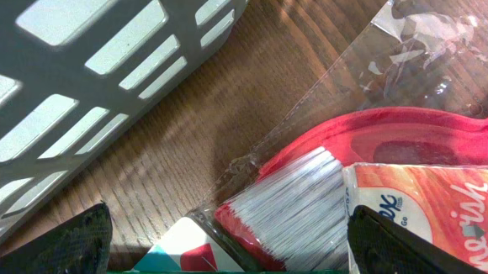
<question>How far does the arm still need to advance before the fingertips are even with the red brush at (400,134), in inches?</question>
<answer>2.6 inches along the approach axis.</answer>
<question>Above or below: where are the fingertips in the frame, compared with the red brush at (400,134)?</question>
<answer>In the frame, the fingertips are below the red brush at (400,134).</answer>
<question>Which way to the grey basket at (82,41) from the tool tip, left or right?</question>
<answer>For the grey basket at (82,41), it's left.</answer>
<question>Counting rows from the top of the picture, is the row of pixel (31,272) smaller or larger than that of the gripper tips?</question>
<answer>The row number is larger for pixel (31,272).</answer>
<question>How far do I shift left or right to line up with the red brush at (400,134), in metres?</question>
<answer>Something like 0.098 metres to the right.</answer>
